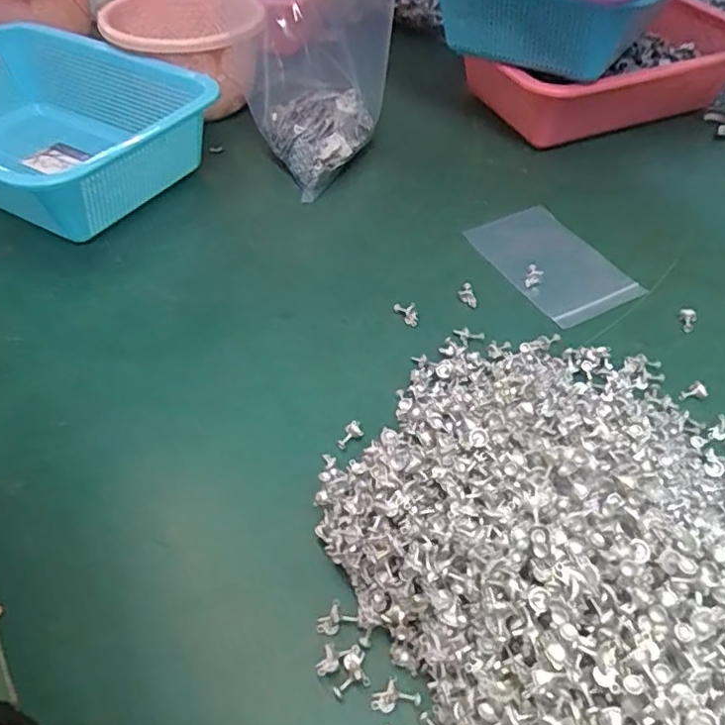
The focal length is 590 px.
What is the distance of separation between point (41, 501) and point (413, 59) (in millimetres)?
536

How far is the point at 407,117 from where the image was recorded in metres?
0.535

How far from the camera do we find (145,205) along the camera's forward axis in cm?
46.8

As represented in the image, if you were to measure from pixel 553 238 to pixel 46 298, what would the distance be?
0.375m

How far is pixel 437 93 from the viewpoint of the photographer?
58.2 cm

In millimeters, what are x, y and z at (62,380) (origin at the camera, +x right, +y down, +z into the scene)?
(-183, 11, 368)

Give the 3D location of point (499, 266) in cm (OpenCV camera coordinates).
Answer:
(10.4, -7.2, 44.5)

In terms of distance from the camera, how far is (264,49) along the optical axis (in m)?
0.503

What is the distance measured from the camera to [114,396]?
0.363 meters

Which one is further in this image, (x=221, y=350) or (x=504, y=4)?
(x=504, y=4)

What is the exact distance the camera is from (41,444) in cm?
33.9

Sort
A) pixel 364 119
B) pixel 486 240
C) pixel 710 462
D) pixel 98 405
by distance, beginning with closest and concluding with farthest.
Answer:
pixel 710 462
pixel 98 405
pixel 486 240
pixel 364 119

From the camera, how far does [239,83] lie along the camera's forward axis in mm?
538

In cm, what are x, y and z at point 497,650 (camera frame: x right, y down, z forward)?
(5.3, 11.2, 23.3)

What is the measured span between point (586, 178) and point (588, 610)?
1.340 ft

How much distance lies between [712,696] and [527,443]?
116mm

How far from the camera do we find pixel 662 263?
17.44 inches

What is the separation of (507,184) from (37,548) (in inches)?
16.90

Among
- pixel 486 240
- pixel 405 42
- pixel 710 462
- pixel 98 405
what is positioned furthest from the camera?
pixel 405 42

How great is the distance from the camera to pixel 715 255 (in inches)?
17.69

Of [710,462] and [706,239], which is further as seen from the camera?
[706,239]

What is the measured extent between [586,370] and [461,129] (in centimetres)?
29.6

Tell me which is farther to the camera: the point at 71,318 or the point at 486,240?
the point at 486,240
